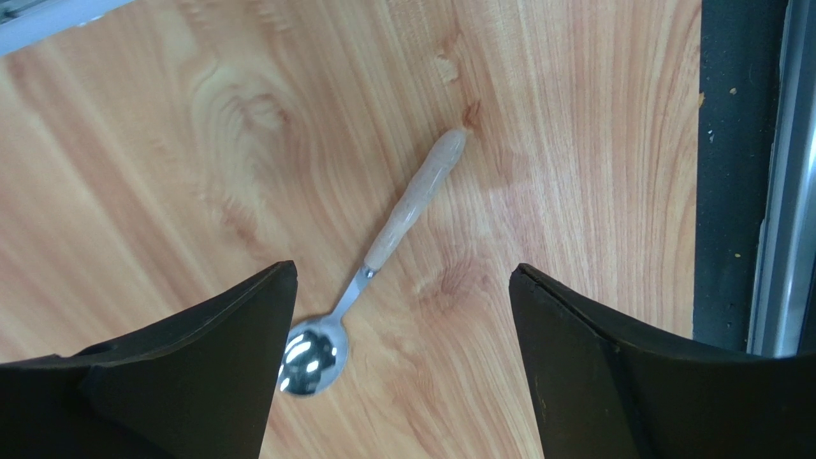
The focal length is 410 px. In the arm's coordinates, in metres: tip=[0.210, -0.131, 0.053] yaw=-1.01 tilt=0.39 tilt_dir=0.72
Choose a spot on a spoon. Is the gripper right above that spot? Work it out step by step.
Spoon: pixel (417, 196)
Where the gripper would land: (408, 218)
Offset right in the picture ≈ 0.003 m
Offset up in the picture ≈ 0.011 m
Picture right, in the arm's axes = (cos(yaw), sin(yaw)) = (cos(-1.01), sin(-1.01)) = (0.532, -0.847)
Picture up, in the arm's axes = (-sin(yaw), cos(yaw)) = (0.847, 0.532)
Move = offset right × picture right + offset up × picture up = 0.003 × (0.532, -0.847) + 0.011 × (0.847, 0.532) = (0.011, 0.003) m
Target = tip + move = (0.210, -0.131) + (0.011, 0.003) = (0.221, -0.128) m
Distance to move = √(0.011² + 0.003²) = 0.011 m
Lined up (within 0.02 m)? 0.011 < 0.02, so yes
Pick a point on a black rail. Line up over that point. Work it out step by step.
Black rail: pixel (743, 172)
Where the gripper would land: (408, 218)
Offset right in the picture ≈ 0.140 m
Offset up in the picture ≈ 0.023 m
Picture right, in the arm's axes = (cos(yaw), sin(yaw)) = (cos(-1.01), sin(-1.01)) = (0.532, -0.847)
Picture up, in the arm's axes = (-sin(yaw), cos(yaw)) = (0.847, 0.532)
Move = offset right × picture right + offset up × picture up = 0.140 × (0.532, -0.847) + 0.023 × (0.847, 0.532) = (0.094, -0.106) m
Target = tip + move = (0.210, -0.131) + (0.094, -0.106) = (0.304, -0.237) m
Distance to move = √(0.094² + (-0.106)²) = 0.142 m
Lined up before moving (within 0.02 m)? 0.142 ≥ 0.02, so no
